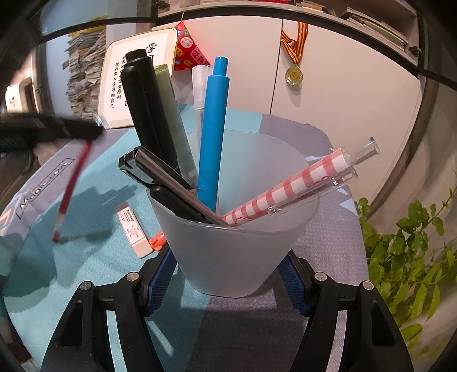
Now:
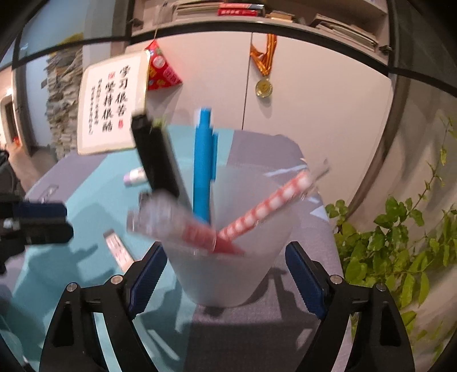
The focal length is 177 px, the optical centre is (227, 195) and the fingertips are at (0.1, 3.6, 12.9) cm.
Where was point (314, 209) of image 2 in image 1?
[343, 200]
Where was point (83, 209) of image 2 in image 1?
[98, 182]
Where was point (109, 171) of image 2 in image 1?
[129, 144]
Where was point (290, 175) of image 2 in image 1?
[320, 159]
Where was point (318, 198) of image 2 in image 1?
[348, 190]
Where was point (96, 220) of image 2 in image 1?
[111, 193]
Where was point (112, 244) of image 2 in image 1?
[124, 218]
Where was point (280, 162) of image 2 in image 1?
[310, 149]
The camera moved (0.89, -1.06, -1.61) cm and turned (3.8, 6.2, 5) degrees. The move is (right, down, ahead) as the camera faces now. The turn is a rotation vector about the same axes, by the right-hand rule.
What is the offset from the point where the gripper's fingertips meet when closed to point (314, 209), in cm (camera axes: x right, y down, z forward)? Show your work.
Match in image 1: (343, 200)
Lens distortion: too large to triangulate
Depth by eye ≈ 22.9 cm
Right of the camera ≈ 12.3 cm
Down from the camera ≈ 1.9 cm
Offset = (right, down, depth) − fingertips = (12.3, 1.9, 22.9) − (0.1, 3.6, 12.9) = (12.2, -1.7, 10.0) cm
If I closed now, would that point be between the fingertips? no
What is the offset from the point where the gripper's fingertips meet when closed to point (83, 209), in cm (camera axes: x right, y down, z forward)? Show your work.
Match in image 1: (98, 182)
Lens distortion: too large to triangulate
Depth by eye ≈ 19.4 cm
Right of the camera ≈ -21.0 cm
Down from the camera ≈ 2.1 cm
Offset = (right, down, depth) − fingertips = (-21.0, 2.1, 19.4) − (0.1, 3.6, 12.9) = (-21.1, -1.5, 6.5) cm
If I closed now, would that point be between the fingertips? no
